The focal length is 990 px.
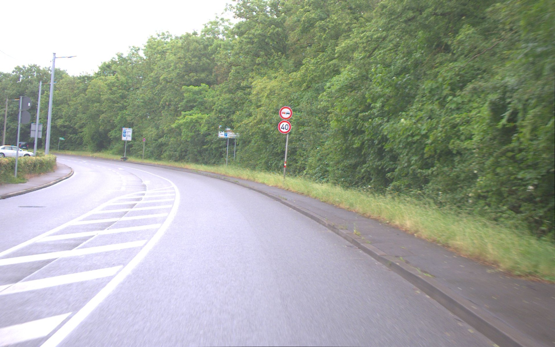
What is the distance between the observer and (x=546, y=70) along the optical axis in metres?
15.3

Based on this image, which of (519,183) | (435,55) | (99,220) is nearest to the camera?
(519,183)

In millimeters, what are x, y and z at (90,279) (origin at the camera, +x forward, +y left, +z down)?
(12245, 2295, 1347)

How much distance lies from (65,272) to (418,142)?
15978 mm

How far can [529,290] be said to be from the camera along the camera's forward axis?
35.4 ft

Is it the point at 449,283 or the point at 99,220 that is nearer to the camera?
the point at 449,283

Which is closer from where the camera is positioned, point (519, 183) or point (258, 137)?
point (519, 183)

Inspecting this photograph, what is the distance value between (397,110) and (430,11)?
404cm

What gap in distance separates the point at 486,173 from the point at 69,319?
14089mm

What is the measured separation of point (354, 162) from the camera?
38.5 m

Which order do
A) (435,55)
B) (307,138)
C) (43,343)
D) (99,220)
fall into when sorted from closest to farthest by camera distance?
1. (43,343)
2. (99,220)
3. (435,55)
4. (307,138)

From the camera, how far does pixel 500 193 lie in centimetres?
2008

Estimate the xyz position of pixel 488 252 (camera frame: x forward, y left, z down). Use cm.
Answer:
(1416, -304, 117)

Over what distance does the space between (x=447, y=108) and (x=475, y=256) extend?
9.95m

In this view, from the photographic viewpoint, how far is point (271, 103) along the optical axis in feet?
200

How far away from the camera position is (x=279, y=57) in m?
68.5

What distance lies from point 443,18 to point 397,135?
153 inches

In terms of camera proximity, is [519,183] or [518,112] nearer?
[518,112]

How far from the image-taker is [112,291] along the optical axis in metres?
11.1

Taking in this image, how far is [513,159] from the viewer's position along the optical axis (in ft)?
61.3

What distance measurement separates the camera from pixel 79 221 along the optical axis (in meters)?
22.5

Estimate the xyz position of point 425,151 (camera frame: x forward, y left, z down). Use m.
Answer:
(25.82, -3.90, -0.48)

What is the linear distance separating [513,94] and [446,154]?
19.6 ft
